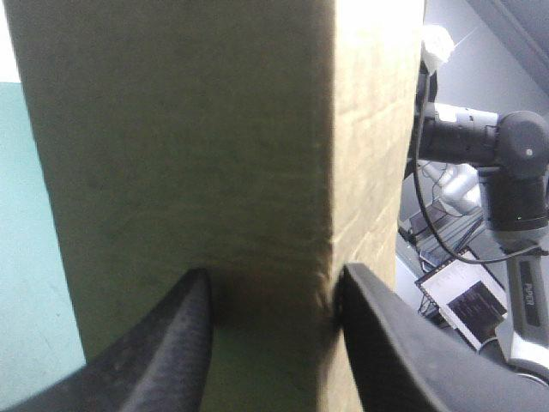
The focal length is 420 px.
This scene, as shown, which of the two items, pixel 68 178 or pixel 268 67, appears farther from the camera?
pixel 68 178

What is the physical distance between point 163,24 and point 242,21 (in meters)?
0.022

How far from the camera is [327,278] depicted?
10.2 centimetres

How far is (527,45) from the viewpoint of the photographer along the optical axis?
113.43 inches

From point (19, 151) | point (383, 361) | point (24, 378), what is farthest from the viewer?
point (19, 151)

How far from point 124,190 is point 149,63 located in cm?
3.9

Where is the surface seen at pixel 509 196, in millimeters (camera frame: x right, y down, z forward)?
(306, 14, 552)

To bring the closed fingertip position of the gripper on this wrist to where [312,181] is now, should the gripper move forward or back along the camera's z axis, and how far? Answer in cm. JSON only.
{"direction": "back", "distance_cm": 2.7}

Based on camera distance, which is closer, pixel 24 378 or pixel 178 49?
pixel 178 49

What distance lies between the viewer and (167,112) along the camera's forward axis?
4.19 inches

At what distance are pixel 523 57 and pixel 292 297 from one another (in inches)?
133.07

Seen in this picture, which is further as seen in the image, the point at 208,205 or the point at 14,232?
the point at 14,232

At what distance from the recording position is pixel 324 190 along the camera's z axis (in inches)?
3.70

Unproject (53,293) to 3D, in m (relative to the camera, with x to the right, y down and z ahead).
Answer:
(-0.262, 0.131, 0.515)

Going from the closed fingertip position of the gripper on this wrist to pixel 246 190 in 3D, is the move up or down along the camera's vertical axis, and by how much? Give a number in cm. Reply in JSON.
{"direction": "up", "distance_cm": 3.0}

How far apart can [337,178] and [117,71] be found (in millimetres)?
63

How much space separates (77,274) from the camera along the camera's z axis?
0.150 meters

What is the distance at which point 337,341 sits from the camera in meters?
0.117

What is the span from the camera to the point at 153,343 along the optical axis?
0.080 metres

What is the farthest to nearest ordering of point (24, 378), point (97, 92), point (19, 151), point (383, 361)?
point (19, 151)
point (24, 378)
point (97, 92)
point (383, 361)

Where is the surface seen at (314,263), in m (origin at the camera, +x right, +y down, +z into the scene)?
(0.010, 0.019, 0.100)

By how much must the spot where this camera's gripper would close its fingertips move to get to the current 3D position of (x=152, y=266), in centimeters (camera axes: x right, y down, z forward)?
(-3.7, -0.7, 0.8)

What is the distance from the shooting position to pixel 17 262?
508mm

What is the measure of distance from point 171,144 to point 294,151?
3.5 cm

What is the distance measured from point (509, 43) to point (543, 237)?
2.867 meters

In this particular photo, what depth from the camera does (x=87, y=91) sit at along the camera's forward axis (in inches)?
4.65

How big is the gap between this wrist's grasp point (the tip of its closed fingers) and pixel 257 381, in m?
0.025
